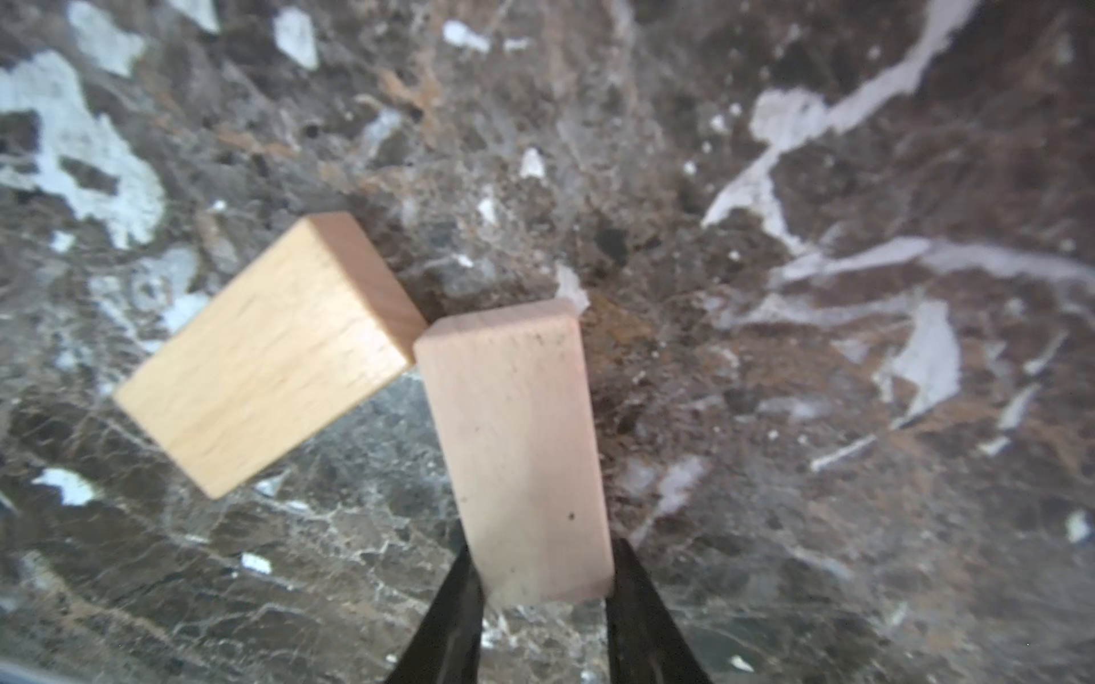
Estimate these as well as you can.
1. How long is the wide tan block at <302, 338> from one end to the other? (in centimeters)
It measures roughly 6.1 cm.
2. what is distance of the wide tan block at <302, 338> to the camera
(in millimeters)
About 71 mm.
